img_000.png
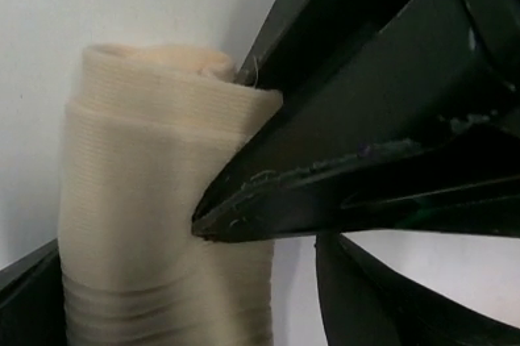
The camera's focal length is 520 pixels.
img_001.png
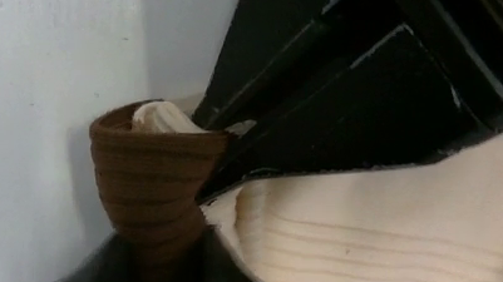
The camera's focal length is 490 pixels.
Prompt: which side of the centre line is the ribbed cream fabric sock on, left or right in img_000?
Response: left

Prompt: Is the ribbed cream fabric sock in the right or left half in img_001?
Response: right

